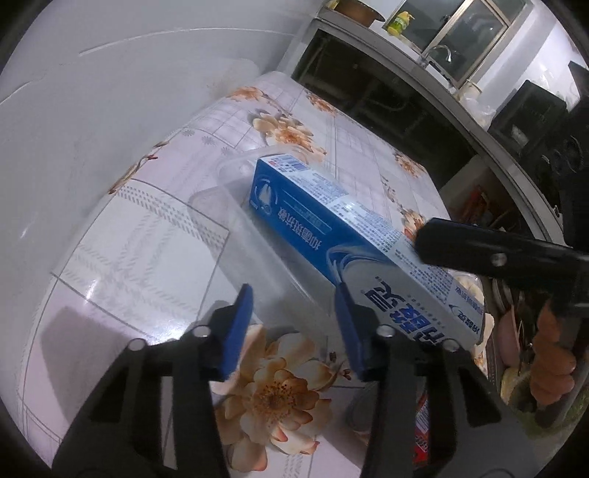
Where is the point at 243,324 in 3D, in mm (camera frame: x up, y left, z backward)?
(-40, 23, -92)

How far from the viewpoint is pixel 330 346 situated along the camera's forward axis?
0.530 ft

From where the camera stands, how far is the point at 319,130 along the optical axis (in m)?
0.378

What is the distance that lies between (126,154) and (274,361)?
20.3cm

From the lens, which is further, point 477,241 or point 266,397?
point 266,397

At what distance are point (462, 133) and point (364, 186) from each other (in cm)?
104.2

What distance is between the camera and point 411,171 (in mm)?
518

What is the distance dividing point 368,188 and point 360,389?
0.282 metres

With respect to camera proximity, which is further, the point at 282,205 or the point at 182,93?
the point at 182,93

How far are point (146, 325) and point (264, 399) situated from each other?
3.39 inches

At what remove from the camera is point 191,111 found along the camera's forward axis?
0.784ft

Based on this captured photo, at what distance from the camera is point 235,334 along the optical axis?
0.269 feet

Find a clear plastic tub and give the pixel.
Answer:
(235, 220)

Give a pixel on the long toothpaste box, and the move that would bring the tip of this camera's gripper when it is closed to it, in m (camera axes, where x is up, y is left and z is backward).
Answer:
(331, 235), offset (0.034, -0.022, -0.009)

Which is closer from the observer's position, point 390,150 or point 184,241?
point 184,241

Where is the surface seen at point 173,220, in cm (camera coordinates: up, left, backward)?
(1.0, 8.8, -14.6)

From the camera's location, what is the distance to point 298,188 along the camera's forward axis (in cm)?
14.8

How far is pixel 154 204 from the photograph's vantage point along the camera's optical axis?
5.62 inches

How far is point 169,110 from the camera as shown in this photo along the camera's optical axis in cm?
18.5
